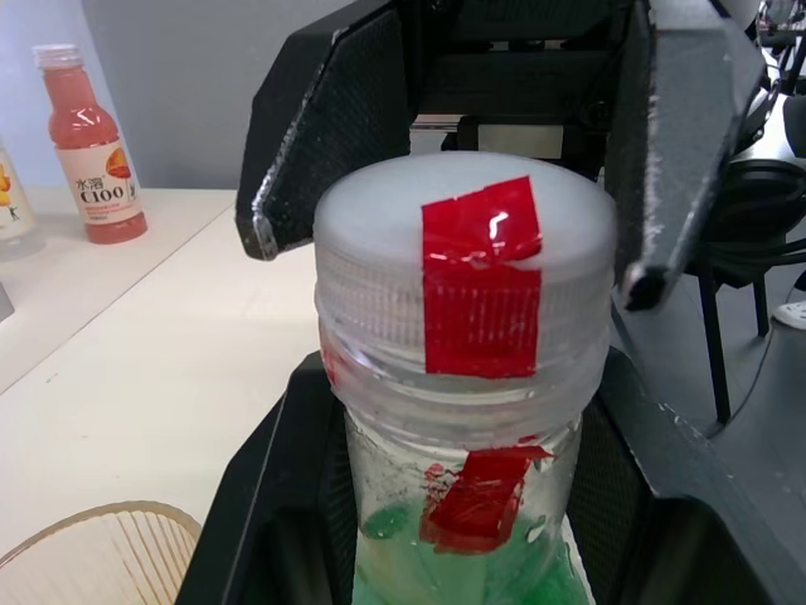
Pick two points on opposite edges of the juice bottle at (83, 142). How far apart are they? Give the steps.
Physical span ≈ 6.0 cm
Opposite edges: (58, 152), (117, 130)
Span in the image = √((117 - 58)² + (152 - 130)²) = 63 px
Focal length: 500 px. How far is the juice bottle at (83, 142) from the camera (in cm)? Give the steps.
Distance from the camera = focal length × physical span / span in the image = 500 × 6.0 / 63 = 47.6 cm
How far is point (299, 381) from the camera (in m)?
0.07
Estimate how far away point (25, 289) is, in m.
0.45
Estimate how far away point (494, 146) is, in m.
0.11
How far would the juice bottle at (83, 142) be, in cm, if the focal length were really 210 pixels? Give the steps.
Distance from the camera = focal length × physical span / span in the image = 210 × 6.0 / 63 = 20.0 cm
